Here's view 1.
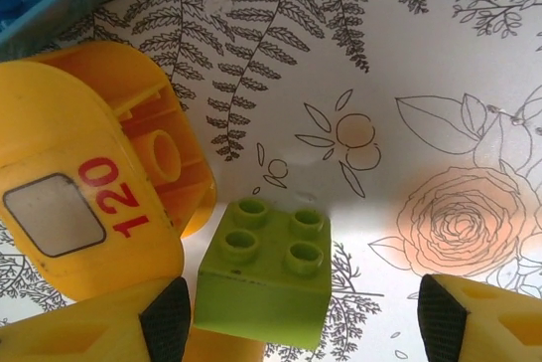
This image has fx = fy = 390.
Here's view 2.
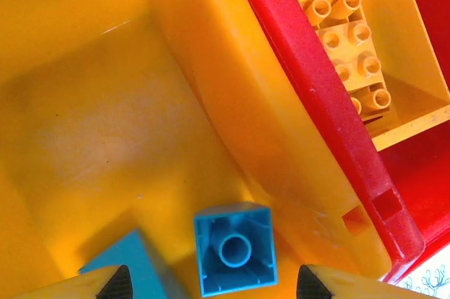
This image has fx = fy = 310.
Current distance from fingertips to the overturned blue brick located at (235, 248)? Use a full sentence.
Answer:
The distance from the fingertips to the overturned blue brick located at (235, 248) is 3.9cm.
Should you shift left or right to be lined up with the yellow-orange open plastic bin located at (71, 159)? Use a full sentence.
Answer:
The yellow-orange open plastic bin located at (71, 159) is positioned to the gripper's left.
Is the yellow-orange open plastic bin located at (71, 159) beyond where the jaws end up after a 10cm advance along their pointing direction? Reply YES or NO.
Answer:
NO
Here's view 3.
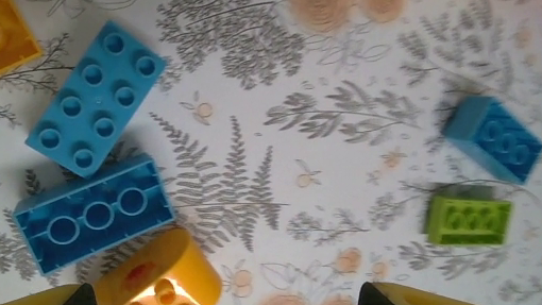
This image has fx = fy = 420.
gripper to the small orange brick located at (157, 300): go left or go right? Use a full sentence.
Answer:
With respect to the fingers, the small orange brick located at (157, 300) is located on the left.
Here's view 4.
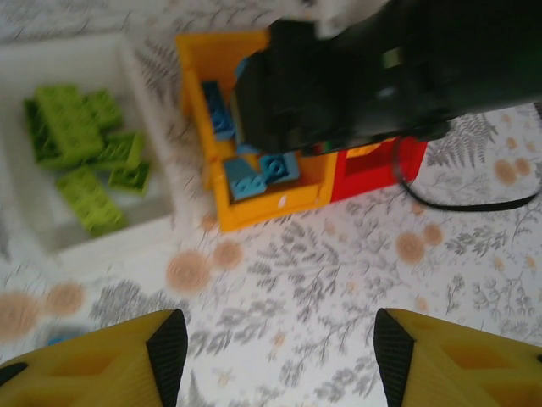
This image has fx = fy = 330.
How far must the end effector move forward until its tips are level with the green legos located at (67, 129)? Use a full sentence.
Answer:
Looking down the gripper's axis, the fingertips are behind the green legos located at (67, 129) by 20.7cm.
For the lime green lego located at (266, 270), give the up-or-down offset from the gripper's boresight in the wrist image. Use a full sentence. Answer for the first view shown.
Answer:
To bring the jaws onto the lime green lego located at (266, 270) vertically in the wrist view, the gripper should travel 0.6cm up.
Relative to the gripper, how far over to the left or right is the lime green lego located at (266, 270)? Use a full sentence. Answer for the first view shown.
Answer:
Measured sideways from the fingers, the position of the lime green lego located at (266, 270) is 0.9cm to the left.
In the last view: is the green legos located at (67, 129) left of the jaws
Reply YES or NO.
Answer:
YES
